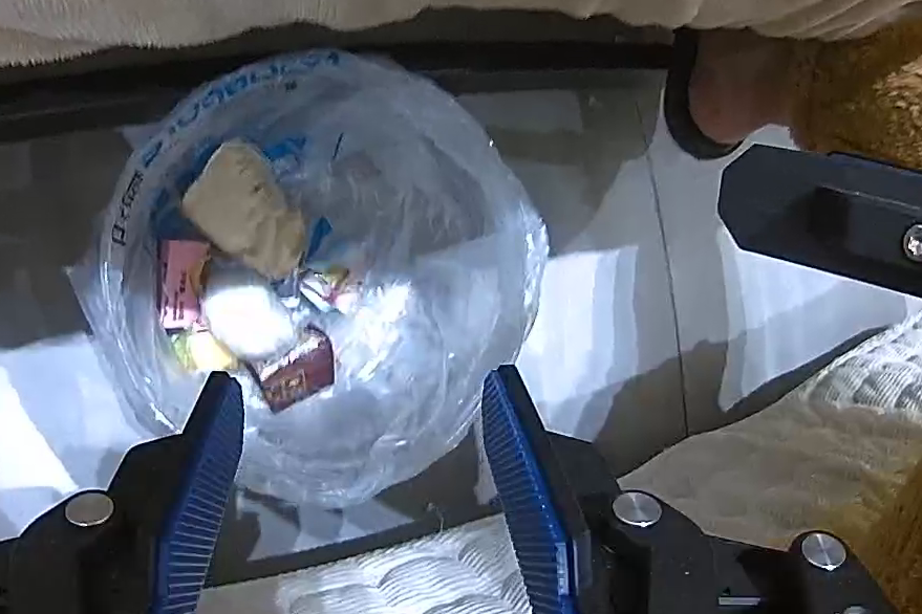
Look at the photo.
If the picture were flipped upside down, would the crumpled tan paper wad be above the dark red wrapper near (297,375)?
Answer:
No
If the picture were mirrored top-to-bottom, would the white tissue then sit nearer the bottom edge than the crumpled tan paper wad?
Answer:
No
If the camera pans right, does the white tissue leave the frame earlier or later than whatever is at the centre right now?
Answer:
Earlier
